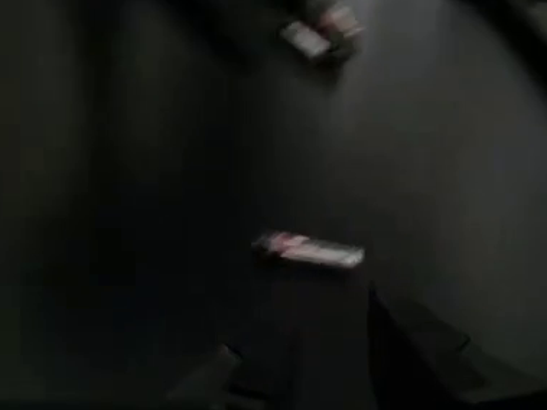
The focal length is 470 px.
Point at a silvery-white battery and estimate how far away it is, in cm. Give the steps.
Position in the image: (282, 244)
Opposite edges: (256, 241), (363, 259)
Apparent size = √((363 − 256)² + (259 − 241)²) = 109 px
Physical size ≈ 4.9 cm
Depth = focal length × physical size / apparent size = 470 × 4.9 / 109 = 21.1 cm
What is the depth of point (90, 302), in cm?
17.3
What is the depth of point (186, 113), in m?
0.252
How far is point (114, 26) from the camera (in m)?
0.288
